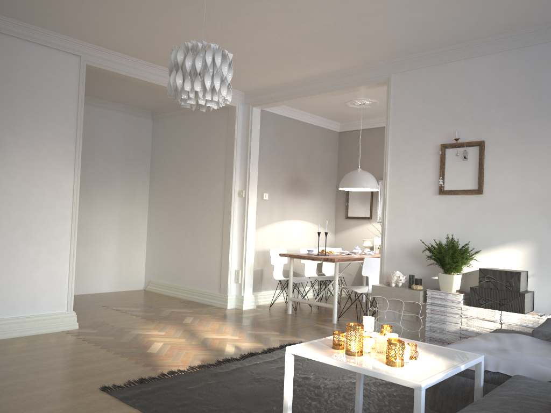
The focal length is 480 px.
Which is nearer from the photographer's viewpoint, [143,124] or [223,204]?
[223,204]

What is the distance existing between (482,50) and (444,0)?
36.3 inches

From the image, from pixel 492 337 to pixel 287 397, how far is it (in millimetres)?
1515

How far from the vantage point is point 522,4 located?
348 centimetres

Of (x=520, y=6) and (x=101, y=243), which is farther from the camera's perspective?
(x=101, y=243)

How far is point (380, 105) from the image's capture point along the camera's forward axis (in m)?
6.50

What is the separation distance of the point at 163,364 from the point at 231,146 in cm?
330

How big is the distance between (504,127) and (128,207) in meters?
5.32

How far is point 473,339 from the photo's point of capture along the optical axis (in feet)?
9.49

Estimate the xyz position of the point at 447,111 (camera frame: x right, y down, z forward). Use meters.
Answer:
(1.58, -0.95, 4.40)

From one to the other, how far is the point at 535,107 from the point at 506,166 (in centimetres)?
52

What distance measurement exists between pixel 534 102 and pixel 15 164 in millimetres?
4481

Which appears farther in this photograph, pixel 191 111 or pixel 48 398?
pixel 191 111

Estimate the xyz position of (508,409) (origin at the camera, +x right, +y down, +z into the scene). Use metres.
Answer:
(0.88, 0.74, 1.80)

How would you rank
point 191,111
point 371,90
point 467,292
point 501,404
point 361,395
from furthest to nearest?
point 191,111
point 371,90
point 467,292
point 361,395
point 501,404

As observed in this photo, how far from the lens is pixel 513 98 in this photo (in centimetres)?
401

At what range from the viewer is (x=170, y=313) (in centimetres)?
561

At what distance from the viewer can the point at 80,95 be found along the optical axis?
4669 millimetres

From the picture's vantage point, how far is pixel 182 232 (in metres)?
6.87

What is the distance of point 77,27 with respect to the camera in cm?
425

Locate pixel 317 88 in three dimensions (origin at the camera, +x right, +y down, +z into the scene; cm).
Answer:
(48, -143, 544)

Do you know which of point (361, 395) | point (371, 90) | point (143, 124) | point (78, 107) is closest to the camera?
point (361, 395)

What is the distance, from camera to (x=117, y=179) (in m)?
7.13
